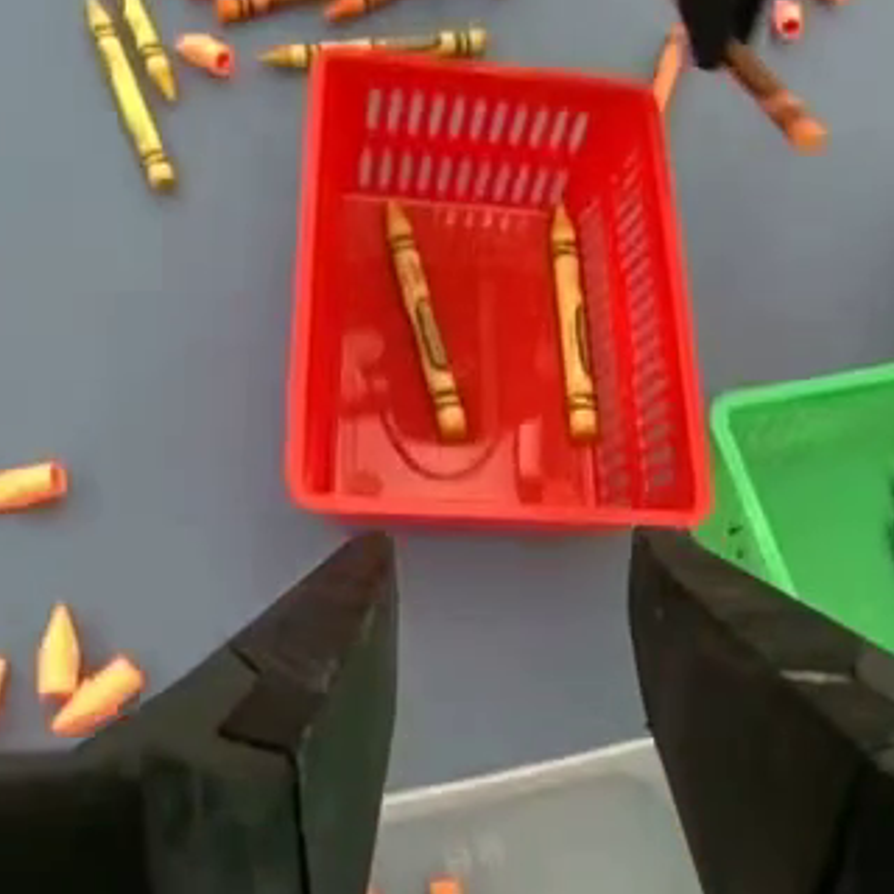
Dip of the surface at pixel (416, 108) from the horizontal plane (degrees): 80
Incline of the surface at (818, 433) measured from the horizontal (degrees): 79
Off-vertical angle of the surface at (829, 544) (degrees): 89
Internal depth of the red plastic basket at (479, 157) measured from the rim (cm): 5.4
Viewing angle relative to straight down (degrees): 25
